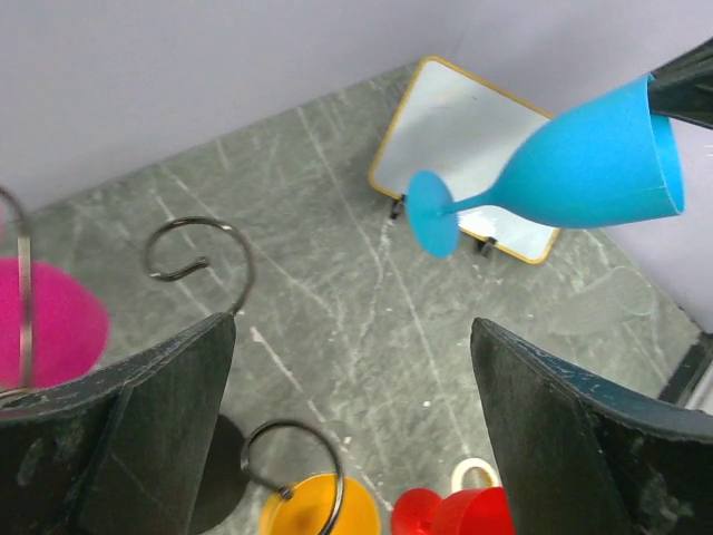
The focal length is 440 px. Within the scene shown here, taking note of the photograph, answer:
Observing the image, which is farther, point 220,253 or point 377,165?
point 377,165

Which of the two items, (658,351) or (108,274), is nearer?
(108,274)

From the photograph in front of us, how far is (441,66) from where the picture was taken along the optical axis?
63.3cm

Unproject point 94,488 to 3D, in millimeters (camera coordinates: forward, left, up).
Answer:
(76, 46, -38)

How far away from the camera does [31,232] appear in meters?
0.516

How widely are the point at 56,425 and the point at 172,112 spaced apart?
57.0 centimetres

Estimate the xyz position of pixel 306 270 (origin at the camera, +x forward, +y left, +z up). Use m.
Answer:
(0.589, 0.065, 0.000)

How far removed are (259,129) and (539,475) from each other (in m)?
0.659

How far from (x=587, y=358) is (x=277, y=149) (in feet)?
1.838

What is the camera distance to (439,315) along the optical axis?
60.9 cm

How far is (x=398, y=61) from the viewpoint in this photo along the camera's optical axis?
0.807 meters

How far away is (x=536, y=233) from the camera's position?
0.662m

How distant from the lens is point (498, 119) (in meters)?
0.644

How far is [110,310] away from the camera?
1.647 ft

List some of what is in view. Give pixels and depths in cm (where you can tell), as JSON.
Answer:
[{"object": "blue wine glass", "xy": [579, 167]}, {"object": "pink glass", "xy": [50, 323]}, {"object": "yellow-framed whiteboard", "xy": [468, 124], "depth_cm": 64.3}, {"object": "wine glass rack", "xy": [195, 221]}, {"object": "grey desk", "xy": [335, 280], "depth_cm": 59.3}]

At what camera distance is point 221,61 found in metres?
0.542

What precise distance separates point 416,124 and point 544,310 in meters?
0.340

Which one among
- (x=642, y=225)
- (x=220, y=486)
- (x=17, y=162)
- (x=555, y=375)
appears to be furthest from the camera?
(x=642, y=225)
